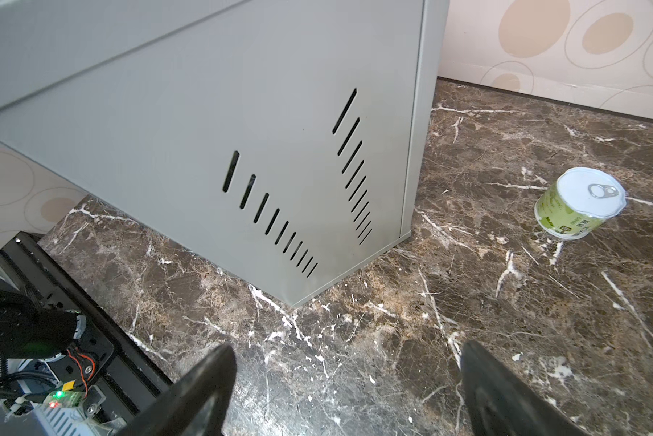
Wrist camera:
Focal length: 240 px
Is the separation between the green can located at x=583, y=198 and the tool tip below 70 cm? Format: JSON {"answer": true}
